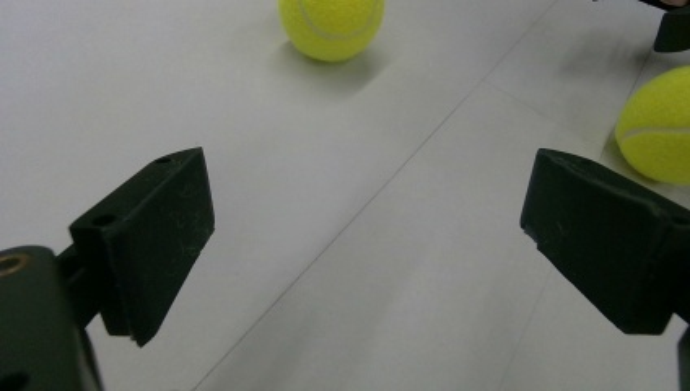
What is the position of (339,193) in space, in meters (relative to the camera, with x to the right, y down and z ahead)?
(-0.003, -0.001, 0.183)

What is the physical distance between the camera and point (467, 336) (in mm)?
151

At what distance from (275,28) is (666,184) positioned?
27.8 centimetres

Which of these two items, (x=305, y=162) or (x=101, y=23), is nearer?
(x=305, y=162)

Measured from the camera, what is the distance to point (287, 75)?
0.228 meters

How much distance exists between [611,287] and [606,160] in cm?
20.4

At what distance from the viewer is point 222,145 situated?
0.189 meters

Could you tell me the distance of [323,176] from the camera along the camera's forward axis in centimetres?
18.7

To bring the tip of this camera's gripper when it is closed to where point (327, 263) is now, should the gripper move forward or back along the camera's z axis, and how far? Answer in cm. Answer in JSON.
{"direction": "forward", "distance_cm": 5.2}

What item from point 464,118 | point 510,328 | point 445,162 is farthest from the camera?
point 464,118

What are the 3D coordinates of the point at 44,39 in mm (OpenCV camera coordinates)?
(-186, -96, 217)

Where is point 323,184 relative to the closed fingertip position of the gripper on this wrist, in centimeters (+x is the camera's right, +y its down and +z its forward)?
(-1.6, -0.1, 7.6)

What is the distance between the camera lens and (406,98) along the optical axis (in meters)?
0.232

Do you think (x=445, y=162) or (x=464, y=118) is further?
(x=464, y=118)

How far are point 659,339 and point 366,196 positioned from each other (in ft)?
0.497

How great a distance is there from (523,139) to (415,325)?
0.479 ft

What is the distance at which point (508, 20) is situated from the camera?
1.024 ft

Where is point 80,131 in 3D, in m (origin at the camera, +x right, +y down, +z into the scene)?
(-0.137, -0.033, 0.181)

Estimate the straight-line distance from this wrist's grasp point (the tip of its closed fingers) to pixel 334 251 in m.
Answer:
0.064

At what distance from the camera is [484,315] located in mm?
157

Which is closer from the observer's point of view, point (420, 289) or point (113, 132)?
point (420, 289)

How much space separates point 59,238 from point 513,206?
0.721 feet

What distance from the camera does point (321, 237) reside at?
16.7 centimetres

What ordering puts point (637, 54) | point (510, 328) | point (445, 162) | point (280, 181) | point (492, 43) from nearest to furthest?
point (510, 328) → point (280, 181) → point (445, 162) → point (492, 43) → point (637, 54)

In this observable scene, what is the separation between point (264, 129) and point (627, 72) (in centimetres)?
30.1

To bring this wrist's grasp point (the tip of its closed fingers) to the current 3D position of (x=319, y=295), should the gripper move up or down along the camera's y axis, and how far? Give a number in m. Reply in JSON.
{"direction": "down", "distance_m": 0.047}

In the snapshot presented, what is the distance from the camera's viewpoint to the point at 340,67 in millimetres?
240
